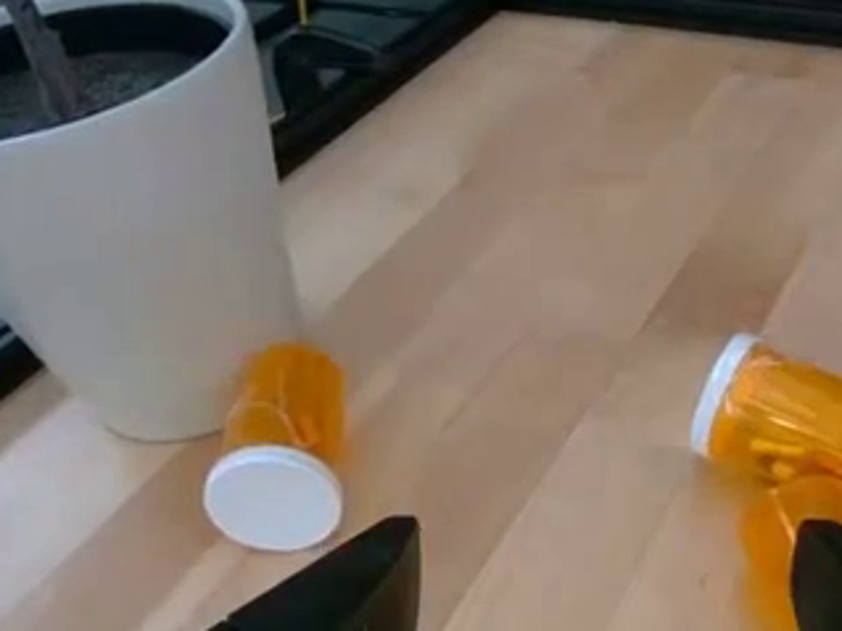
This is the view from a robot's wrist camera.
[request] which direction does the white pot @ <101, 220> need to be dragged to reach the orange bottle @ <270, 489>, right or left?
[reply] Right.
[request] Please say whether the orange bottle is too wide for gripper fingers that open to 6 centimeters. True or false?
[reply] False.
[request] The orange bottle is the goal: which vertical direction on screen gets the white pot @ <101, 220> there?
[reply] Down.
